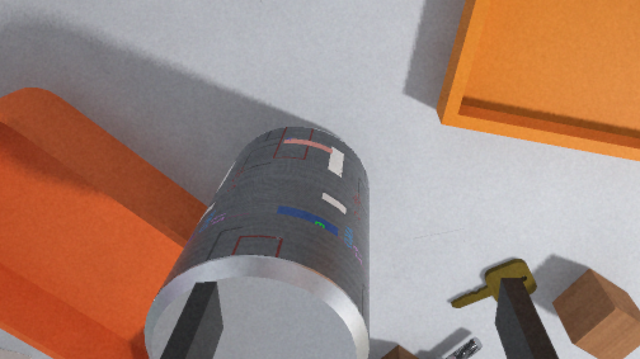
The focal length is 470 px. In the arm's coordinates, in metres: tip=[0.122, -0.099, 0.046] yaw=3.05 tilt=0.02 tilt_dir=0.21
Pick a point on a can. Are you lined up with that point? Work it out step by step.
Can: at (280, 279)
Spot straight below the gripper: (365, 103)
Gap right in the picture ≈ -0.025 m
Gap up in the picture ≈ -0.016 m
Picture right, in the arm's axes = (cos(yaw), sin(yaw)) = (cos(3.05), sin(3.05)) = (-0.996, 0.091)
Picture up, in the arm's axes = (-sin(yaw), cos(yaw)) = (-0.091, -0.996)
Move = gap right * picture right + gap up * picture up = -0.025 * (-0.996, 0.091) + (-0.016) * (-0.091, -0.996) = (0.026, 0.014) m
New position = tip + move = (0.122, -0.099) + (0.026, 0.014) = (0.148, -0.085) m
Distance to move = sqrt(0.026^2 + 0.014^2) = 0.030 m
Lined up (within 0.02 m)? 0.030 >= 0.02, so no
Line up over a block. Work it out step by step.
Block: at (602, 319)
Spot straight below the gripper: (365, 103)
Gap right in the picture ≈ 0.128 m
Gap up in the picture ≈ -0.110 m
Picture right, in the arm's axes = (cos(yaw), sin(yaw)) = (cos(3.05), sin(3.05)) = (-0.996, 0.091)
Picture up, in the arm's axes = (-sin(yaw), cos(yaw)) = (-0.091, -0.996)
Move = gap right * picture right + gap up * picture up = 0.128 * (-0.996, 0.091) + (-0.110) * (-0.091, -0.996) = (-0.117, 0.121) m
New position = tip + move = (0.122, -0.099) + (-0.117, 0.121) = (0.005, 0.022) m
Distance to move = sqrt((-0.117)^2 + 0.121^2) = 0.168 m
Lined up before the move (within 0.02 m)? 0.168 >= 0.02, so no
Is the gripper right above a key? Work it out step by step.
Key: at (493, 282)
Spot straight below the gripper: (365, 103)
Gap right in the picture ≈ 0.076 m
Gap up in the picture ≈ -0.110 m
Picture right, in the arm's axes = (cos(yaw), sin(yaw)) = (cos(3.05), sin(3.05)) = (-0.996, 0.091)
Picture up, in the arm's axes = (-sin(yaw), cos(yaw)) = (-0.091, -0.996)
Move = gap right * picture right + gap up * picture up = 0.076 * (-0.996, 0.091) + (-0.110) * (-0.091, -0.996) = (-0.066, 0.116) m
New position = tip + move = (0.122, -0.099) + (-0.066, 0.116) = (0.056, 0.017) m
Distance to move = sqrt((-0.066)^2 + 0.116^2) = 0.133 m
Lined up (within 0.02 m)? 0.133 >= 0.02, so no
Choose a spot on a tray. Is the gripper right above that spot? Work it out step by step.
Tray: at (613, 13)
Spot straight below the gripper: (365, 103)
Gap right in the picture ≈ 0.115 m
Gap up in the picture ≈ 0.047 m
Picture right, in the arm's axes = (cos(yaw), sin(yaw)) = (cos(3.05), sin(3.05)) = (-0.996, 0.091)
Picture up, in the arm's axes = (-sin(yaw), cos(yaw)) = (-0.091, -0.996)
Move = gap right * picture right + gap up * picture up = 0.115 * (-0.996, 0.091) + 0.047 * (-0.091, -0.996) = (-0.119, -0.036) m
New position = tip + move = (0.122, -0.099) + (-0.119, -0.036) = (0.003, -0.135) m
Distance to move = sqrt((-0.119)^2 + (-0.036)^2) = 0.124 m
Lined up (within 0.02 m)? 0.124 >= 0.02, so no
